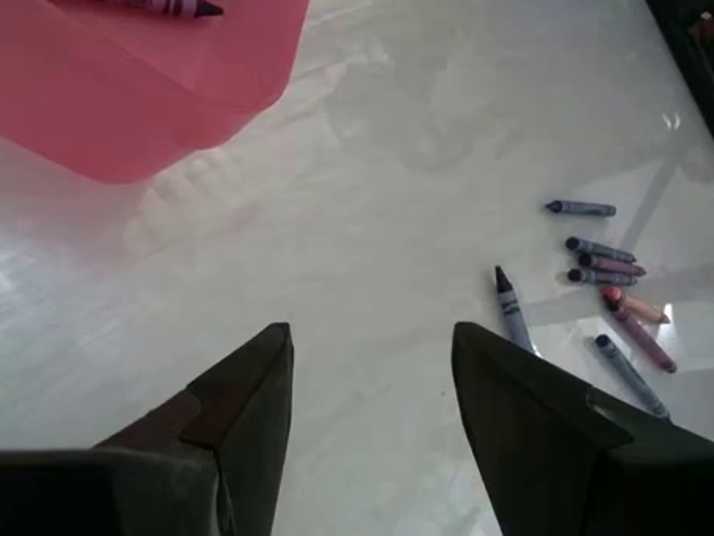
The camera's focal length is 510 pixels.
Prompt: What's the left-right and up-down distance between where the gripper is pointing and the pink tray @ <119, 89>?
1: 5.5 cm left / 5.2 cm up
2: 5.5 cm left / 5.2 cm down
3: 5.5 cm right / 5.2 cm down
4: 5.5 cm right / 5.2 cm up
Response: 1

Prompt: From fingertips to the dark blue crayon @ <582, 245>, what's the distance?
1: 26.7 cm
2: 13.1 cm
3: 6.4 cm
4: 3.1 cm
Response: 1

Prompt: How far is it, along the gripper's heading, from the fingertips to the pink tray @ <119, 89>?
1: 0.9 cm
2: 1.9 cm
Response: 2

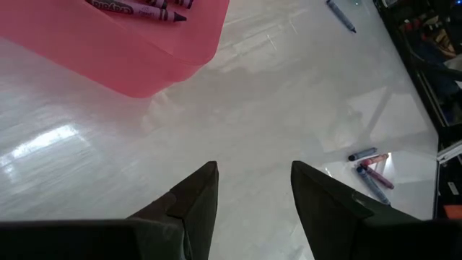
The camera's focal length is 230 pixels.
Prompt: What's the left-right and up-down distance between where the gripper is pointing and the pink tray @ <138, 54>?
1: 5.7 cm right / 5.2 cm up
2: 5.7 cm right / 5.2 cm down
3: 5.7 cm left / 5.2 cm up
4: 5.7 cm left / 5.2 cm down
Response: 3

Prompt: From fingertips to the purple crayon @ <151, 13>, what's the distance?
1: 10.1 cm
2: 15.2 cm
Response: 2

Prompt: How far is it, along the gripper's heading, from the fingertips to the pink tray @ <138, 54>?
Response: 2.5 cm

